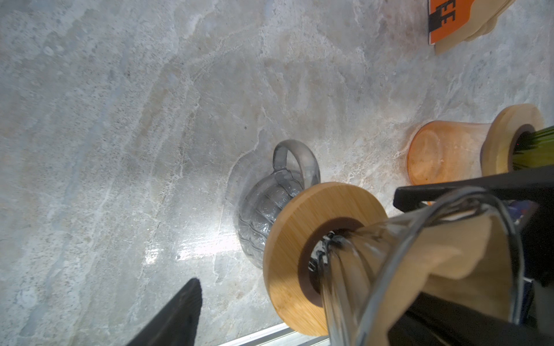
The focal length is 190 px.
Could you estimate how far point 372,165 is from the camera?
27.4cm

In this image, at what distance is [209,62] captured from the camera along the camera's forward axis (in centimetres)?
19.1

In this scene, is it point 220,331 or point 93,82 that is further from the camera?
point 220,331

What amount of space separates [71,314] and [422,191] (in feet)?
0.99

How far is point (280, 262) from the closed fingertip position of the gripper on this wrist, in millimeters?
24

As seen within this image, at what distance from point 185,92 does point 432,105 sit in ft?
1.16

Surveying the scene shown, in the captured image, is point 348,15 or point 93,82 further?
point 348,15

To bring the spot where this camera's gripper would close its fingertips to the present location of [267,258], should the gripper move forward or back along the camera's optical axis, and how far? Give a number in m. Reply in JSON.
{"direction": "forward", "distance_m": 0.023}

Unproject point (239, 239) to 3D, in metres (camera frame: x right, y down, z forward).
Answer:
(-0.037, 0.066, 0.219)

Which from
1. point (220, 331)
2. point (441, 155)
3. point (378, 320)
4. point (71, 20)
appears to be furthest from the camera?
point (441, 155)

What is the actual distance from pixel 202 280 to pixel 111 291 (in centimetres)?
8.1

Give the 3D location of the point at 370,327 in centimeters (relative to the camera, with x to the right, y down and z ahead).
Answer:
(3.3, 4.7, 6.4)

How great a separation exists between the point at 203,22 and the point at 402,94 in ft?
0.89

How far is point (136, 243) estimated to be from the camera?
186mm

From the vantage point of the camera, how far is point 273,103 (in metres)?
0.22

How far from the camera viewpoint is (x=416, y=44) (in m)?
0.28

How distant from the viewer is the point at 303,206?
11.9 cm

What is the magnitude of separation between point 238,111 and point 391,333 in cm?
19.6

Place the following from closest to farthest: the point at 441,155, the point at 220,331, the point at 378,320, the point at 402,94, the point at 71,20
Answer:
the point at 378,320 → the point at 71,20 → the point at 220,331 → the point at 441,155 → the point at 402,94

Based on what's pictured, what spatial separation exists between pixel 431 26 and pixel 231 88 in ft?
1.00

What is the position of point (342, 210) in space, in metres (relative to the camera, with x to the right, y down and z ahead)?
(0.047, 0.021, 0.128)

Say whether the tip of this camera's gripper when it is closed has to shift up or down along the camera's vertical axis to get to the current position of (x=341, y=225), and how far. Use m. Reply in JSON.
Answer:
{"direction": "up", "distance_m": 0.021}

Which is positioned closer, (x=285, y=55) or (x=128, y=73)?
(x=128, y=73)

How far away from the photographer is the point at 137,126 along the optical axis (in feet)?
0.58

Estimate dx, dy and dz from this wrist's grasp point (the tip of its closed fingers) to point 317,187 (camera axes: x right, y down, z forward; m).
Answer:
(0.030, -0.045, 0.031)

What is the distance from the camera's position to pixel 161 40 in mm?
176

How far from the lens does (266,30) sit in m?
0.21
